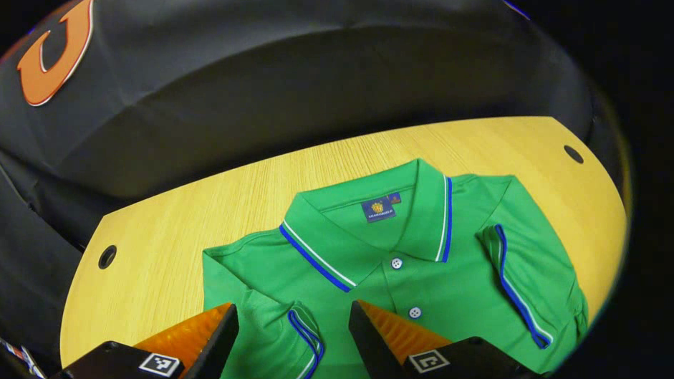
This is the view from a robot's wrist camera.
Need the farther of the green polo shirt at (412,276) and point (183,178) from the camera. point (183,178)
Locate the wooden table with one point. (162,261)
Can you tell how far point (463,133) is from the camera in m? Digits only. 0.286
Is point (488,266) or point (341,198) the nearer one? point (488,266)
